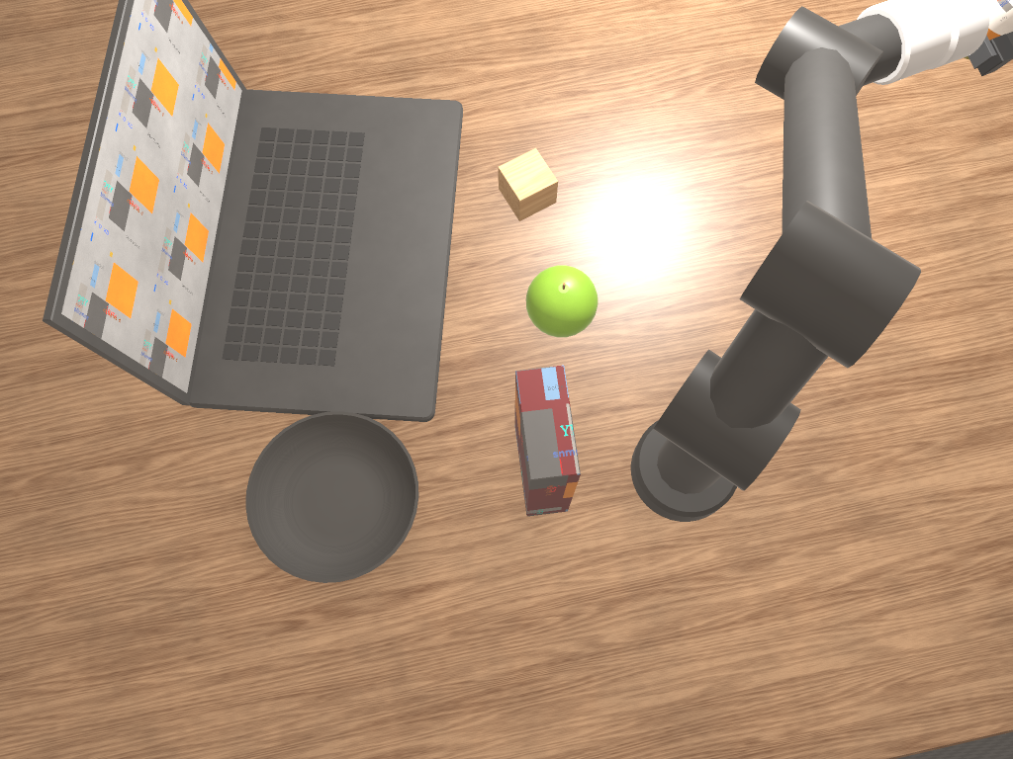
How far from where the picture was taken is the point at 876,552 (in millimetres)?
839

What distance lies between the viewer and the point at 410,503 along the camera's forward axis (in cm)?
83.2

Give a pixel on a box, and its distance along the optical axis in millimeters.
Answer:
(545, 440), 697 millimeters

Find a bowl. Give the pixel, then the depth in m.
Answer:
[331, 497], 0.854 m

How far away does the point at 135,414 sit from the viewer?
0.88m

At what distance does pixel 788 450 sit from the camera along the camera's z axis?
86.9 centimetres

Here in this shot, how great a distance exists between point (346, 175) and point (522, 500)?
388 mm

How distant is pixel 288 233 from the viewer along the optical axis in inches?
36.56

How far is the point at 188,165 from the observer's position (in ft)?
2.83

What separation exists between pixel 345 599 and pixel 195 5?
693mm

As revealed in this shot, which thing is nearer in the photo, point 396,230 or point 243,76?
point 396,230

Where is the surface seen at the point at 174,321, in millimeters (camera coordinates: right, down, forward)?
(-310, -54, 843)

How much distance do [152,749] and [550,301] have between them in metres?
0.53

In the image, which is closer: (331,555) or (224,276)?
(331,555)

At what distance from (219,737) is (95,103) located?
547 mm

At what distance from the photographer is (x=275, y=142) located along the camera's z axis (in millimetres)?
963

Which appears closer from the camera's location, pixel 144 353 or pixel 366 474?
pixel 144 353

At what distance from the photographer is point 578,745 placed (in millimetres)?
790

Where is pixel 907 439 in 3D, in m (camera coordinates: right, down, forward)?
(0.387, 0.058, 0.872)
